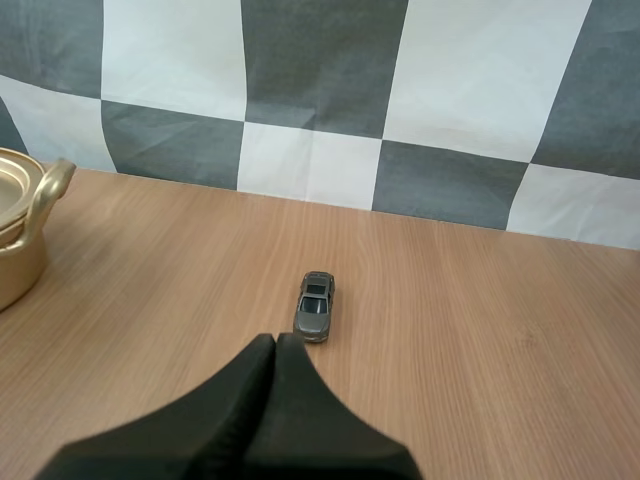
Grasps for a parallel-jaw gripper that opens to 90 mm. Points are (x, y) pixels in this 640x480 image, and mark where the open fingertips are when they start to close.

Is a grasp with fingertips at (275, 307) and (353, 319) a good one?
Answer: Yes

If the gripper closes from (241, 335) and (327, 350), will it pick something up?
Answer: No

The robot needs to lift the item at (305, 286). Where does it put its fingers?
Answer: [[283, 305], [345, 315]]

